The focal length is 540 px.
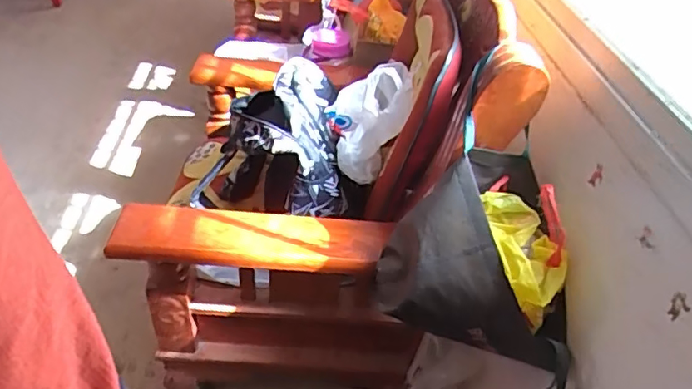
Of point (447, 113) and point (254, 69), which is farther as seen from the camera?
point (254, 69)

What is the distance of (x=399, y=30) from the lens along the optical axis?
4.922 ft

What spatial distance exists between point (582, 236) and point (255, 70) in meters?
1.021

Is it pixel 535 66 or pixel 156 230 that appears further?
pixel 156 230

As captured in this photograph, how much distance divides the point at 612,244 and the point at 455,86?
435 millimetres

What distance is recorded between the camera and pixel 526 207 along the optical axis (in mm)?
894

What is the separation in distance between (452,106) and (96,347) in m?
0.833

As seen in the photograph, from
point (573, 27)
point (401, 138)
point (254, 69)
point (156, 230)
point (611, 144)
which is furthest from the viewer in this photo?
point (254, 69)

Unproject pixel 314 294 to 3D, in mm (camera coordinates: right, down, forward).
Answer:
(-66, 213, 1147)

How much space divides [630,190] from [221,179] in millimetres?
963

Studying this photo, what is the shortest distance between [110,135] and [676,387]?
2.065 m

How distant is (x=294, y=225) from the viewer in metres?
1.042

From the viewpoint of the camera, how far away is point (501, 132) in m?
0.861

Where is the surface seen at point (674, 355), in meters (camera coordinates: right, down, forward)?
(0.369, 0.181, 0.607)

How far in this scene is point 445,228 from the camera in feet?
2.797

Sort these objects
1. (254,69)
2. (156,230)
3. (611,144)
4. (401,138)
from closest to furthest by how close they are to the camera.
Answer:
(611,144)
(156,230)
(401,138)
(254,69)

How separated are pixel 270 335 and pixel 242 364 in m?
0.106

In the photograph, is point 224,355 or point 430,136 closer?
point 430,136

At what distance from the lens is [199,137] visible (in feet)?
7.191

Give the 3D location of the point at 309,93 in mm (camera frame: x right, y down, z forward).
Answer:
(-84, -236, 1258)

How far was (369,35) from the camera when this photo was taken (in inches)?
63.84

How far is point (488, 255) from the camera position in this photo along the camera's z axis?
82.6 cm

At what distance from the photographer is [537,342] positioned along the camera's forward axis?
0.811 m
